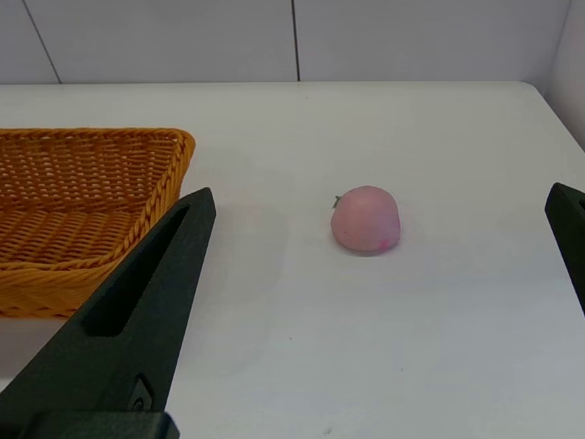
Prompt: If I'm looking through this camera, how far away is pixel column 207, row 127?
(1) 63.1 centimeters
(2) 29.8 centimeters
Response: 1

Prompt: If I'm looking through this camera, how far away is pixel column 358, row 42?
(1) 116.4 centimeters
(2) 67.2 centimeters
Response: 2

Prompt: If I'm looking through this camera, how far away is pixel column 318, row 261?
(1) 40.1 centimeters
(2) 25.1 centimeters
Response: 1

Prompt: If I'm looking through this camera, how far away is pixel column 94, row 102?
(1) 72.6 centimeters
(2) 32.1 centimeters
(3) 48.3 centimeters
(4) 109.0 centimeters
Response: 1

